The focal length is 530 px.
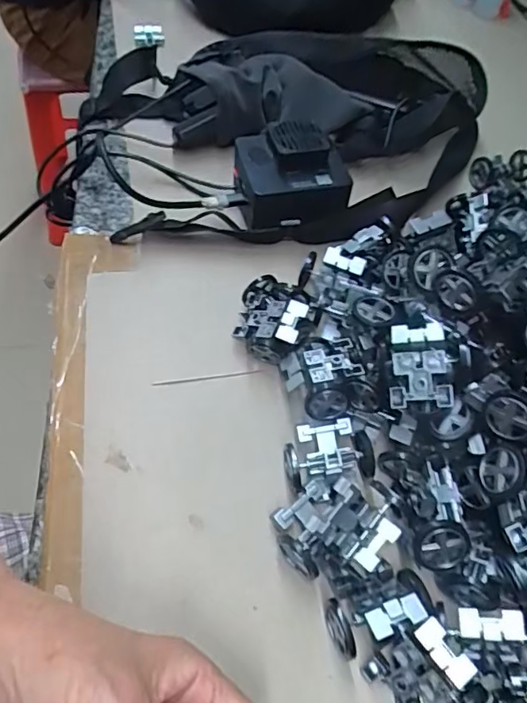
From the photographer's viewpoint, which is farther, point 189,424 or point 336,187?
point 336,187

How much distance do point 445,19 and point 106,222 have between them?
530 mm

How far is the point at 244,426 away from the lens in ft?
1.078

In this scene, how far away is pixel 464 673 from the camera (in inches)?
9.36

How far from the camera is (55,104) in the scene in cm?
136.7

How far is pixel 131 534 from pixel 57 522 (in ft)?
0.140

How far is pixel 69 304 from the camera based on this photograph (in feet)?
1.210

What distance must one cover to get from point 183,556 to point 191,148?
0.346 metres

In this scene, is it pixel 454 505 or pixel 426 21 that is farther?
pixel 426 21

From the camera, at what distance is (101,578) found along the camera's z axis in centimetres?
27.5

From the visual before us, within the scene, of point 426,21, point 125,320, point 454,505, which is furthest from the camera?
point 426,21

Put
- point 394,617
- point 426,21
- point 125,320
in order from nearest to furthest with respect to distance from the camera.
1. point 394,617
2. point 125,320
3. point 426,21

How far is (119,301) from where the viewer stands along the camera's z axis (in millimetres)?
371

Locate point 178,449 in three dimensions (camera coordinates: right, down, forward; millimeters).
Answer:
(-51, 59, 319)

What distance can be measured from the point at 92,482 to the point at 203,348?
4.23 inches

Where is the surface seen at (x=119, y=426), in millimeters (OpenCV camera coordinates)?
(-87, 45, 321)

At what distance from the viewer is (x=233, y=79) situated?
1.435 ft

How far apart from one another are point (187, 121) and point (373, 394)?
29.0 centimetres

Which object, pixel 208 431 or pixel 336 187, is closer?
pixel 208 431

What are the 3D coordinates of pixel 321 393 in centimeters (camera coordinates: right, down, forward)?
(3.3, 2.4, 30.8)

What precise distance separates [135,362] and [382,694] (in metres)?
0.230

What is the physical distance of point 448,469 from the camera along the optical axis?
29.3 cm

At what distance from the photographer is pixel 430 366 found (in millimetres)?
292
